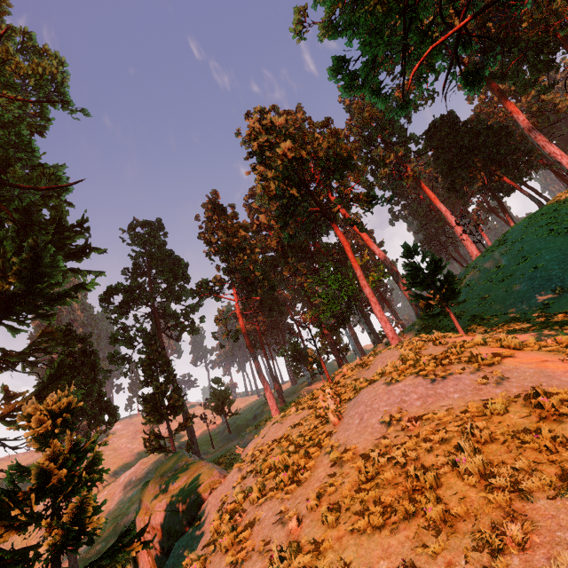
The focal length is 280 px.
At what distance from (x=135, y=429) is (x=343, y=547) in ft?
271

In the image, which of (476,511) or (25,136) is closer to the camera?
(476,511)

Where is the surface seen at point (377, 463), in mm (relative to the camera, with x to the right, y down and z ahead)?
(2052, 3938, 6223)

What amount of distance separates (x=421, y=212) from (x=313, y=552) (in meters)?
66.0

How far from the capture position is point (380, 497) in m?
5.35

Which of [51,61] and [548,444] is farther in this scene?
[51,61]

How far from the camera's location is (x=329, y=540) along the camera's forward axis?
17.0 ft

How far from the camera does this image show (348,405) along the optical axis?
33.7ft

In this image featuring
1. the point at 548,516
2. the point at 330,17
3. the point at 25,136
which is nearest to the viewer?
the point at 548,516

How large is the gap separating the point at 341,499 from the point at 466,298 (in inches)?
779

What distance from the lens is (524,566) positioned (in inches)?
135

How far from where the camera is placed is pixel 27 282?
22.5 m

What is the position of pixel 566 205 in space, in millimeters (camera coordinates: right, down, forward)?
(21042, -5847, 21141)

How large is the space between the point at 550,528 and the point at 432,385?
423cm

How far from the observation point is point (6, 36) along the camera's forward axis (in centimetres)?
2752

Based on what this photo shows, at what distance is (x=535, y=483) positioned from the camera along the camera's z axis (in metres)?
4.22

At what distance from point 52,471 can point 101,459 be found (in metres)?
1.29

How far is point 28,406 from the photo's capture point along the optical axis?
10.1 metres

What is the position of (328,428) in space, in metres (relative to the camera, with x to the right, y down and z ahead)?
(1.53, 4.92, 9.68)

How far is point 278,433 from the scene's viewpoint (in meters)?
14.3

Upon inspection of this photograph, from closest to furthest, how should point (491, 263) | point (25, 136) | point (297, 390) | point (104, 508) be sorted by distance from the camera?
point (491, 263) → point (25, 136) → point (104, 508) → point (297, 390)

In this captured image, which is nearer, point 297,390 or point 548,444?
point 548,444

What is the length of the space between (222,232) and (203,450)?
108 ft
